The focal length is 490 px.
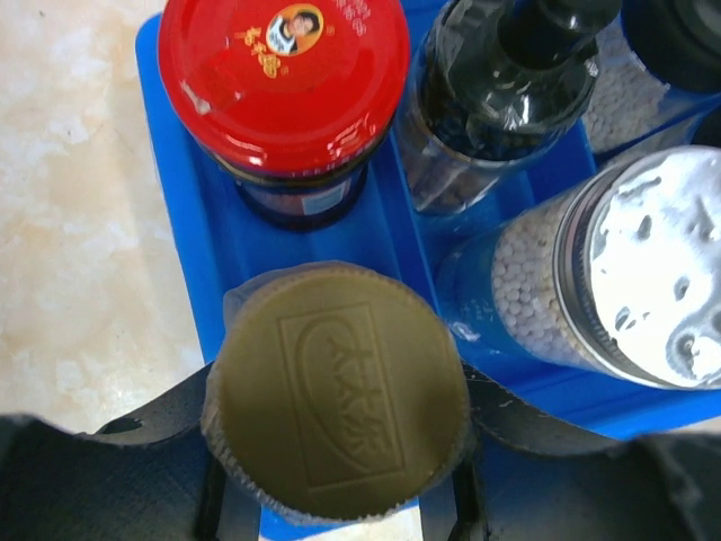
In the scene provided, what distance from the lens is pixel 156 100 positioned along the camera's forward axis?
0.176 m

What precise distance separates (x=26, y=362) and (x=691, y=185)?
0.289 metres

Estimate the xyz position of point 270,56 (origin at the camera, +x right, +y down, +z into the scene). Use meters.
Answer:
(-0.023, -0.054, 0.122)

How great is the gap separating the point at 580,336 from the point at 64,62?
285mm

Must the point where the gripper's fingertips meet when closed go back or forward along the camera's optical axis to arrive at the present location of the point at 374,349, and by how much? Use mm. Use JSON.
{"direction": "back", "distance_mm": 68}

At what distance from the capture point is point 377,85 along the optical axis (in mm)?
125

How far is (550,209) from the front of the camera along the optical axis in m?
0.143

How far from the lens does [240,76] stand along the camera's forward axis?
12.1 cm

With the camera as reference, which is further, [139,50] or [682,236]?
[139,50]

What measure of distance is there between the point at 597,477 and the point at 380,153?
17.9 centimetres

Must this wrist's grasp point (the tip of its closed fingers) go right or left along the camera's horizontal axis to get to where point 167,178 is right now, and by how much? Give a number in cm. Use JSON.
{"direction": "left", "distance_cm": 6.5}

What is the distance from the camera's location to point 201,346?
11.9 centimetres

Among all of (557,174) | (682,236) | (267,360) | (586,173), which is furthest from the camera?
(557,174)

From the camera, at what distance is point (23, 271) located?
246 millimetres

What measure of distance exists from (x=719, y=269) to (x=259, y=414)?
0.107 meters

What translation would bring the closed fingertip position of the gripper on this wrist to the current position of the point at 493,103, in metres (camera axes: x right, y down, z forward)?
(0.048, -0.072, 0.005)

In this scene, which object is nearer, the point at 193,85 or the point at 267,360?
the point at 267,360

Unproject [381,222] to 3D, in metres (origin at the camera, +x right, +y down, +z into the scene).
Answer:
(0.011, -0.026, 0.262)

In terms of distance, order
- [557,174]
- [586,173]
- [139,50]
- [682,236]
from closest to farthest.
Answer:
[682,236]
[139,50]
[586,173]
[557,174]

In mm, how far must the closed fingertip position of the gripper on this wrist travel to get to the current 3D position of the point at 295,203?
61

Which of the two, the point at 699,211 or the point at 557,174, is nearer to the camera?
the point at 699,211

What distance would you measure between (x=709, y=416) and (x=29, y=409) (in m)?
0.307

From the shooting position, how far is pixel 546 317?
138mm

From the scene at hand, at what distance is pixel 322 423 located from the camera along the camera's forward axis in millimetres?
79

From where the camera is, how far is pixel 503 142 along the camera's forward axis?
16.2 centimetres

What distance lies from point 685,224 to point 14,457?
0.432 feet

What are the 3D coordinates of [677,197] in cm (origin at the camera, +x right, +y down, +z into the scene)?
(7.3, -1.7, 11.4)
